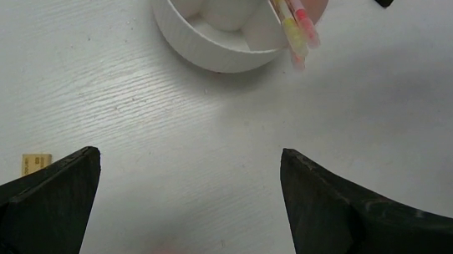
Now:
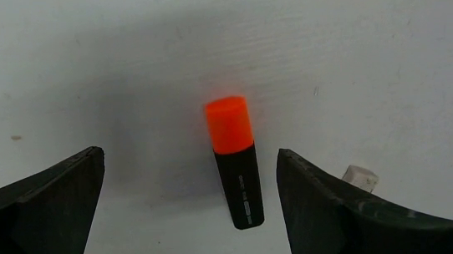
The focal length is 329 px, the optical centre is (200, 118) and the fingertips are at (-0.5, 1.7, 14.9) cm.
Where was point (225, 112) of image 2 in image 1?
out of view
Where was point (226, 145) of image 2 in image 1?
out of view
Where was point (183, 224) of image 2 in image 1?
out of view
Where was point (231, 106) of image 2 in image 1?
out of view
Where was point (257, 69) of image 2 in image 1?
[179, 238]
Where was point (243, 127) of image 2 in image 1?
out of view
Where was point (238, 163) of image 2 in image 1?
out of view
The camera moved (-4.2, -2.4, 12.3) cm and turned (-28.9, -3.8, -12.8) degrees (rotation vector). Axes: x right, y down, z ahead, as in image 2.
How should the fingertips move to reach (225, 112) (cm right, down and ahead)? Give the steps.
Match in image 1: out of view, so can't triangulate
Depth by eye ≈ 20.3 cm
Right of the camera = (x - centre x) × depth / focal length = (225 - 200) × 20.3 / 329 = 1.5 cm
Down from the camera = (y - centre y) × depth / focal length = (112 - 118) × 20.3 / 329 = -0.4 cm
From the fingertips = (right, down, depth) - fingertips = (1.5, -0.4, 20.3) - (-0.5, 1.7, 14.9) = (2.0, -2.1, 5.4) cm
Between the fingers? no
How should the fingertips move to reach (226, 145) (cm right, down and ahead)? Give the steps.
Match in image 1: out of view, so can't triangulate
Depth by eye ≈ 21.2 cm
Right of the camera = (x - centre x) × depth / focal length = (226 - 200) × 21.2 / 329 = 1.7 cm
Down from the camera = (y - centre y) × depth / focal length = (145 - 118) × 21.2 / 329 = 1.7 cm
From the fingertips = (right, down, depth) - fingertips = (1.7, 1.7, 21.2) - (-0.5, 1.7, 14.9) = (2.2, 0.0, 6.3) cm
Between the fingers? no
